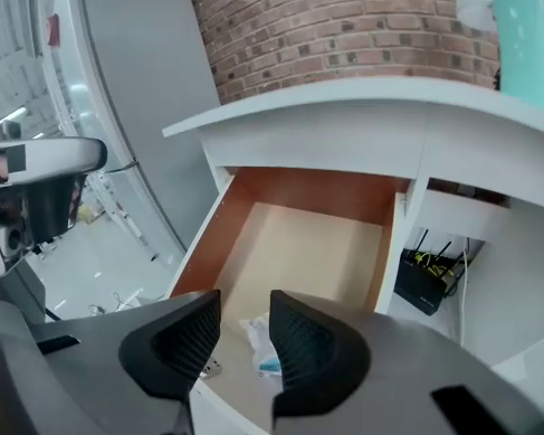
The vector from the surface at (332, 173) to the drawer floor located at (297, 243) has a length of 14.7 centimeters.
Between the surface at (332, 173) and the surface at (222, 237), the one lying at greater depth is the surface at (222, 237).
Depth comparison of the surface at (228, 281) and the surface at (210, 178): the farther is the surface at (210, 178).
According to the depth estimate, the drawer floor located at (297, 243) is 31.4 centimeters from the camera.
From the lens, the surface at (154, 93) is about 40.2 centimeters away.
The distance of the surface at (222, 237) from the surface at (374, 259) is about 27.4 centimeters.
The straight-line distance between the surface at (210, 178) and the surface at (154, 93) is 41.7 centimeters.
